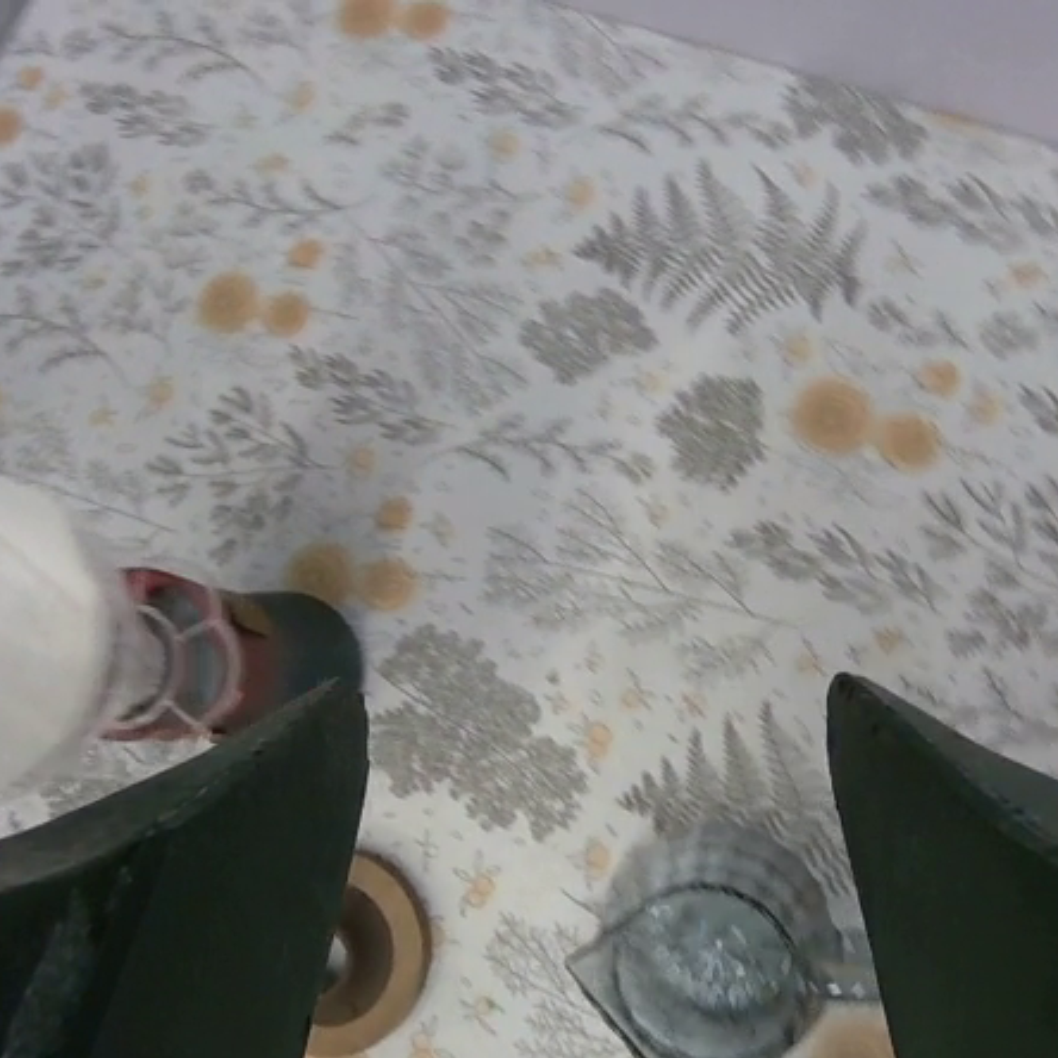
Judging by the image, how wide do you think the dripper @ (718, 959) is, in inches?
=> Around 4.6 in, I'd say.
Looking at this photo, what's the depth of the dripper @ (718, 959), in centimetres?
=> Estimated at 44.4 cm.
